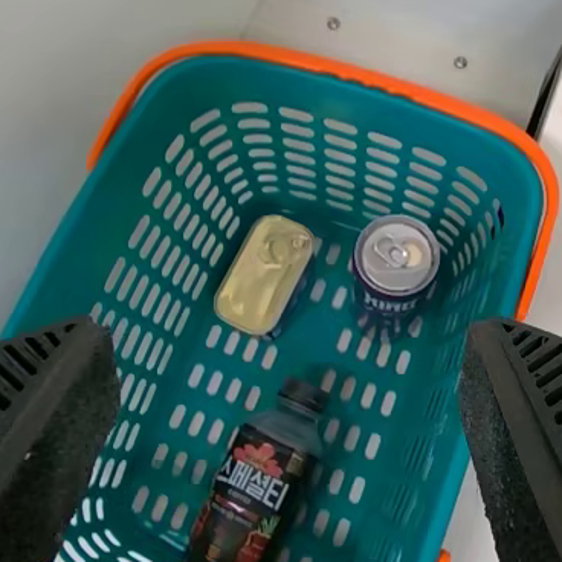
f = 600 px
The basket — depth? Estimated at 0.456 m.
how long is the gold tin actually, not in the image Approximately 0.102 m.
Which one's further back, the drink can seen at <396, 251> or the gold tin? The gold tin is further.
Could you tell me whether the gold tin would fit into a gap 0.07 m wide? Yes
